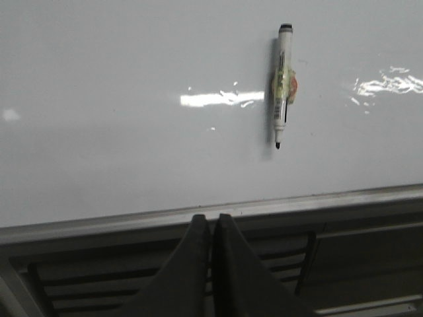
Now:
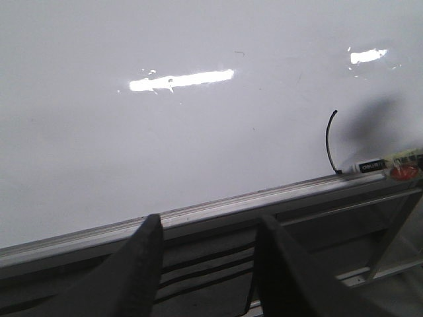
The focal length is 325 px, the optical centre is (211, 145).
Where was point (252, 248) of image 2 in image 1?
[302, 255]
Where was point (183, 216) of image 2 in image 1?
[237, 210]
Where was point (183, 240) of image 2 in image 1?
hidden
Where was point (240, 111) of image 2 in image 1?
[300, 116]
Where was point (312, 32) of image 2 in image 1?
[377, 44]
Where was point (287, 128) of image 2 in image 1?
[345, 135]
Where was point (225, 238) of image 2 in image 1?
[273, 241]
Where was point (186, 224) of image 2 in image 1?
[240, 219]
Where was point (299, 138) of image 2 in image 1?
[356, 146]
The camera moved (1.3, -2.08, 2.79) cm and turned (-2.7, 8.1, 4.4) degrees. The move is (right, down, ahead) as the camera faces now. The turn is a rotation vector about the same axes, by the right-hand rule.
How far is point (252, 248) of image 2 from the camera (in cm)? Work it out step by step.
In image 1: (302, 255)
Lens distortion: small
Corrected for the turn = (302, 255) rotated by (2.7, -8.1, -4.4) degrees = (260, 230)
Shift in y = 230 − 248 = -18 px
Pixels from centre = 230 − 145 = 85 px
Depth = (focal length × move down − pixels from centre × move ahead) ÷ shift = (325 × (-2.08) − 85 × 2.79) ÷ (-18) = (-676 − 237.15) ÷ (-18) = -913.15 ÷ (-18) = 50.7 cm
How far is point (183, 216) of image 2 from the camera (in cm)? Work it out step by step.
In image 1: (237, 210)
Lens distortion: small
Corrected for the turn = (237, 210) rotated by (2.7, -8.1, -4.4) degrees = (195, 194)
Shift in y = 194 − 216 = -22 px
Pixels from centre = 194 − 145 = 49 px
Depth = (focal length × move down − pixels from centre × move ahead) ÷ shift = (325 × (-2.08) − 49 × 2.79) ÷ (-22) = (-676 − 136.71) ÷ (-22) = -812.71 ÷ (-22) = 36.9 cm
